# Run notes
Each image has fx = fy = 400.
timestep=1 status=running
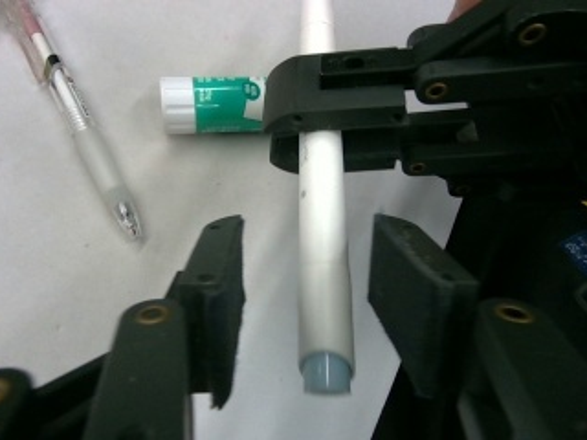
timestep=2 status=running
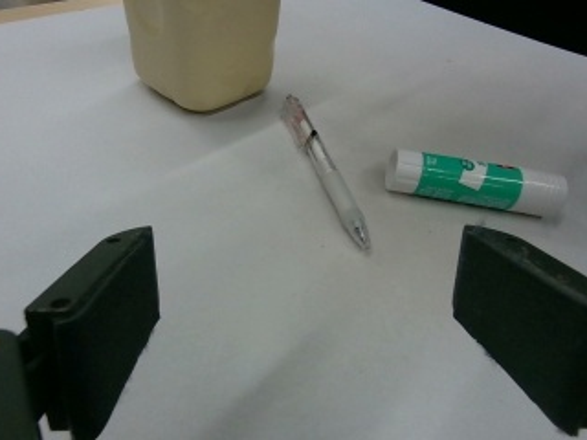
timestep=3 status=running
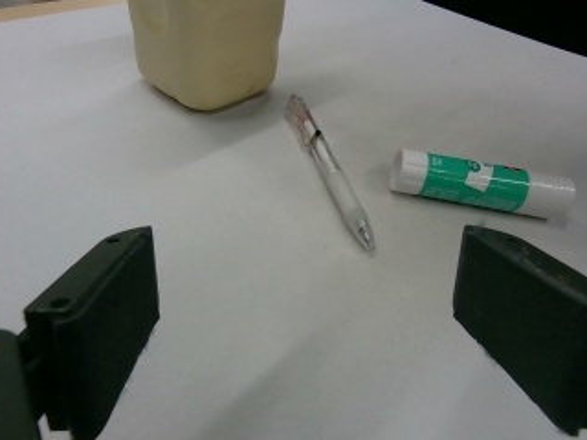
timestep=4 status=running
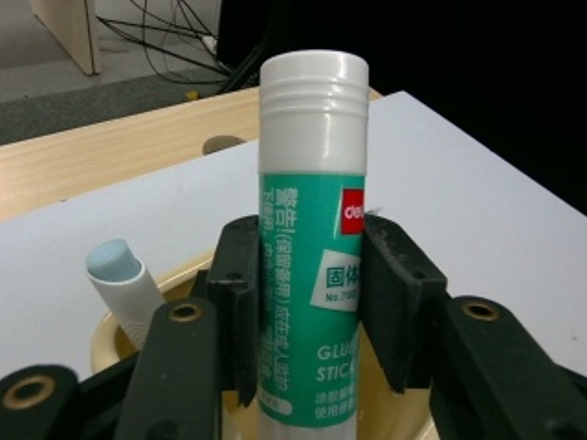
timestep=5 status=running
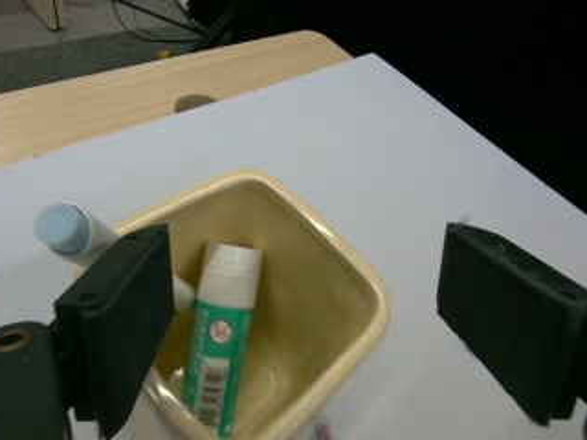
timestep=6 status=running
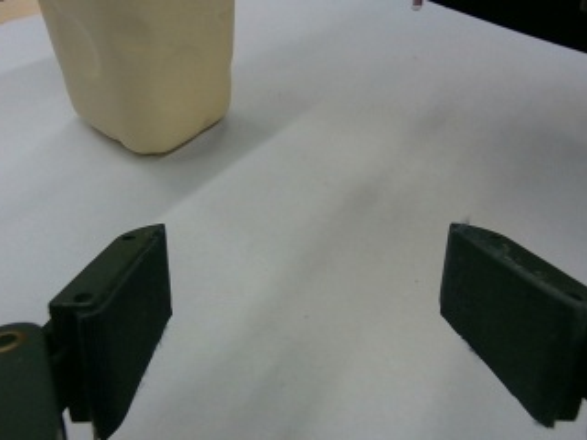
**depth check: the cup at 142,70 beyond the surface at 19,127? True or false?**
False

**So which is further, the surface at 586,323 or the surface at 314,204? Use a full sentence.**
In terms of distance to the camera, between the surface at 586,323 and the surface at 314,204 the larger belongs to the surface at 314,204.

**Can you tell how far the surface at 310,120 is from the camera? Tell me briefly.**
The surface at 310,120 appears at a camera distance of 290mm.

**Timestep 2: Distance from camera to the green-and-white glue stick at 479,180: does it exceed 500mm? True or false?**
False

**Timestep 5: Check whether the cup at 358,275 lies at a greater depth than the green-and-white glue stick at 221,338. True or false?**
False

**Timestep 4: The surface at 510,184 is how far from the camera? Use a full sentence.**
The photo places the surface at 510,184 at a depth of 408mm.

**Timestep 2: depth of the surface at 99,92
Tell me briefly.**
From the lens, the surface at 99,92 is about 276mm away.

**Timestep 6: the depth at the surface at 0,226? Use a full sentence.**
Looking through the camera, the surface at 0,226 is about 191mm away.

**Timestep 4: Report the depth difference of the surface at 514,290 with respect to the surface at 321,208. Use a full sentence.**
Relative to the camera, the surface at 514,290 is deeper than the surface at 321,208 by 224mm.

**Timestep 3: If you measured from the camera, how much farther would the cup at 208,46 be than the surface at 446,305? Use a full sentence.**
Behind the surface at 446,305, at a greater camera distance, sits the cup at 208,46, by 44mm.

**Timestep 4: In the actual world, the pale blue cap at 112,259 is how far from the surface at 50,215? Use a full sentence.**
A string stretched from the pale blue cap at 112,259 to the surface at 50,215 would measure 196mm.

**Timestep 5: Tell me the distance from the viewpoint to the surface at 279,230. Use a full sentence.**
The range from the camera to the surface at 279,230 is 158mm.

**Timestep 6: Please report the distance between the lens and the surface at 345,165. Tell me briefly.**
The depth of the surface at 345,165 is 262mm.

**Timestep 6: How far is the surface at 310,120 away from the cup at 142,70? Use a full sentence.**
The segment joining the surface at 310,120 and the cup at 142,70 has a length of 133mm.

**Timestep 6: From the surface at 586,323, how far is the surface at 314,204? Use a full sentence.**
A string stretched from the surface at 586,323 to the surface at 314,204 would measure 171mm.

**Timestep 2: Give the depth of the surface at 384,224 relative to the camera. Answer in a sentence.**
The distance between the camera and the surface at 384,224 comes out to 220mm.

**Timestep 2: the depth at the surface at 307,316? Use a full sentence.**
Relative to the camera, the surface at 307,316 sits at a depth of 171mm.

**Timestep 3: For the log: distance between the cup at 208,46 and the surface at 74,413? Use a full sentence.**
The vector from the cup at 208,46 to the surface at 74,413 has a length of 214mm.

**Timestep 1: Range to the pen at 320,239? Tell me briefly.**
The depth of the pen at 320,239 is 105mm.

